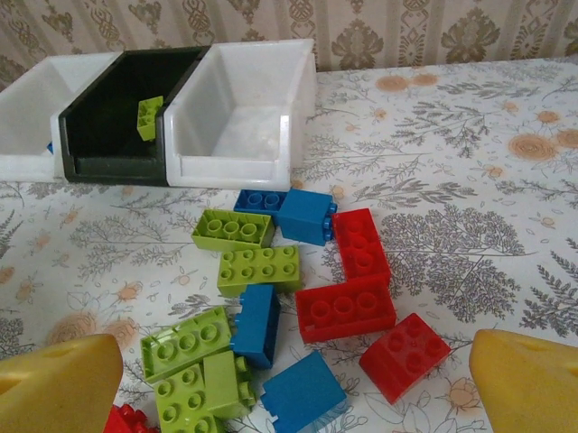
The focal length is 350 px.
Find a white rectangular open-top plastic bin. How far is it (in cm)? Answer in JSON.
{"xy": [236, 117], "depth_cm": 44.0}
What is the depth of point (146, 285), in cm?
30.0
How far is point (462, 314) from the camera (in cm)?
24.6
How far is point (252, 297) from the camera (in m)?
0.243
